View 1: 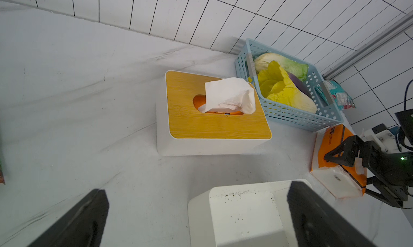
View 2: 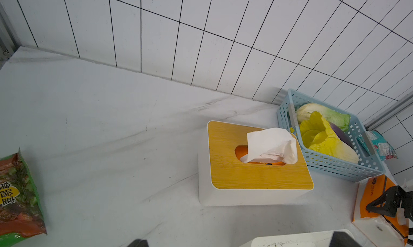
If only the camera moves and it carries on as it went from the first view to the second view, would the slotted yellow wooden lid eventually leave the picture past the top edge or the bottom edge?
the bottom edge

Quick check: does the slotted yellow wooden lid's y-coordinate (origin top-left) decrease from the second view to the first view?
yes

